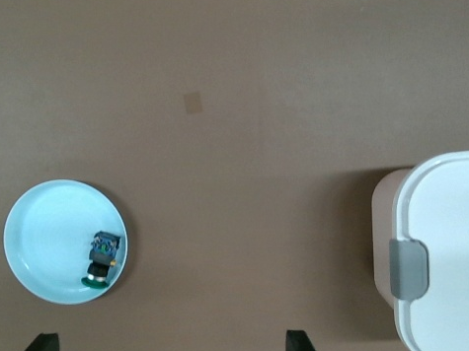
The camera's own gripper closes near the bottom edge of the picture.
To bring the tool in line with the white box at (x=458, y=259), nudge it right.
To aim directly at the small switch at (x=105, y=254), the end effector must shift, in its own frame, down.
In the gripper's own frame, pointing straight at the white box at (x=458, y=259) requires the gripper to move down.
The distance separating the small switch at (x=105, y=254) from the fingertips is 0.403 meters.
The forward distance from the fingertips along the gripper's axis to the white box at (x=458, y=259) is 0.231 meters.
